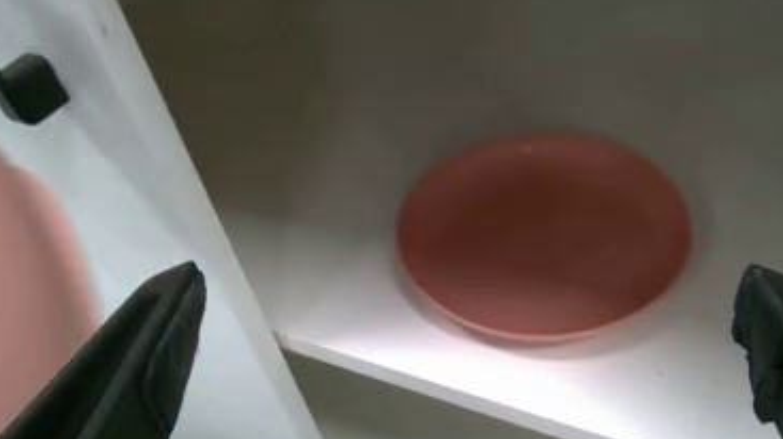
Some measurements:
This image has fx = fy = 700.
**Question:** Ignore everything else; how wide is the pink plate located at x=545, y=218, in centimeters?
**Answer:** 15.0 cm

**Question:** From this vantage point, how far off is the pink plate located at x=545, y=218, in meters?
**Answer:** 0.378 m

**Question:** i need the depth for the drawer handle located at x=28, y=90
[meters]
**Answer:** 0.250 m

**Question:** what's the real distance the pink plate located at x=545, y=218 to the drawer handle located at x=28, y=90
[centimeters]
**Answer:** 24.7 cm

